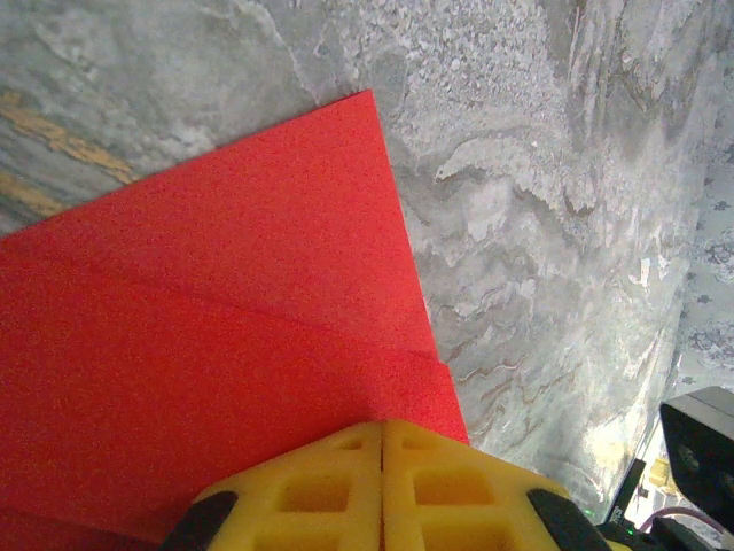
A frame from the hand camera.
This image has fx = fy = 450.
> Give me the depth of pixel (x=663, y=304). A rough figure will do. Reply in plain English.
The distance between the lens and pixel (x=663, y=304) is 391 millimeters.
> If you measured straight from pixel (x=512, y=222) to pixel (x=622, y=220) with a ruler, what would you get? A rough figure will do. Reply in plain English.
As the crow flies, pixel (x=512, y=222) to pixel (x=622, y=220) is 131 millimeters.
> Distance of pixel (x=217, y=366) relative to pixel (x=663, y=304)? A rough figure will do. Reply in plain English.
distance from pixel (x=663, y=304) to pixel (x=217, y=366) is roughly 428 millimeters
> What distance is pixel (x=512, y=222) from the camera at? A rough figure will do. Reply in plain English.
Relative to the camera, pixel (x=512, y=222) sits at a depth of 132 millimeters.
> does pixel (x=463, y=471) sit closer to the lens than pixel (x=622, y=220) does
Yes.
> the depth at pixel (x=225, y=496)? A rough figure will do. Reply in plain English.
The camera is separated from pixel (x=225, y=496) by 62 millimeters.
